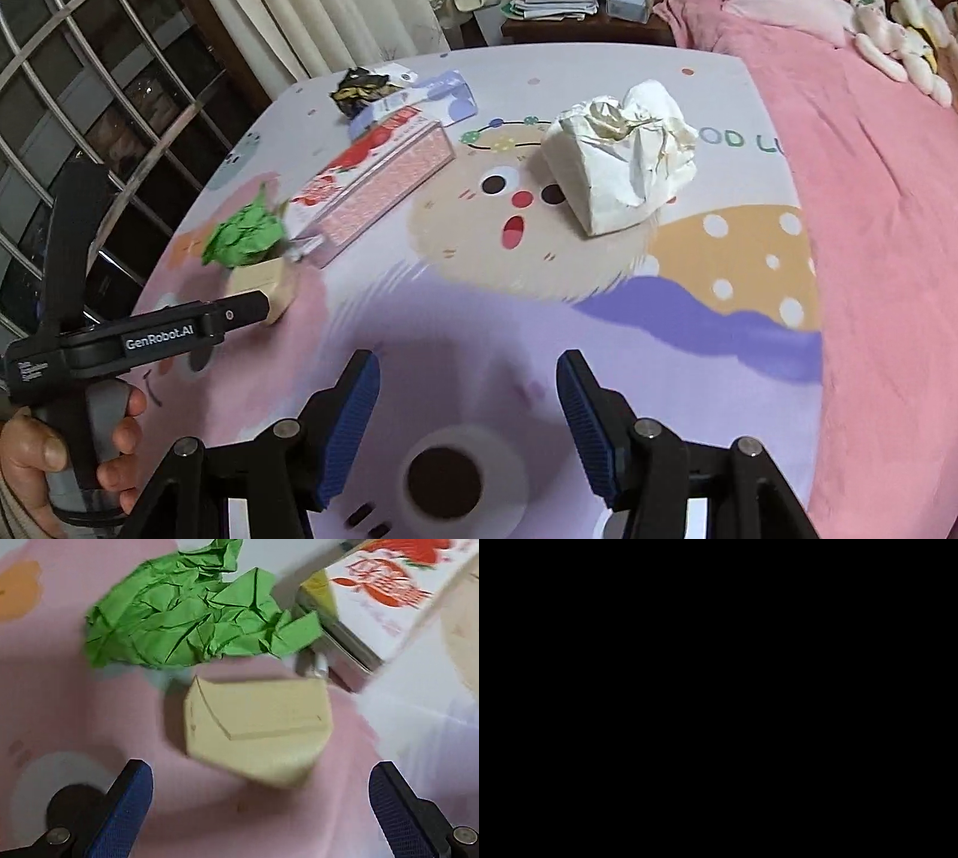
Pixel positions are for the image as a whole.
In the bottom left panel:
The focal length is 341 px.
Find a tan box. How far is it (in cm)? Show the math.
Position in the image: (257, 725)
Opposite edges: (183, 732), (331, 732)
Span in pixels = 331 - 183 = 148 px
Actual span ~ 6.1 cm
Depth = focal length * actual span / span in pixels = 341 * 6.1 / 148 = 14.1 cm
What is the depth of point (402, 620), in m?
0.14
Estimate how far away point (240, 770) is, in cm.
13.2
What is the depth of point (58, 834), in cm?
6.9
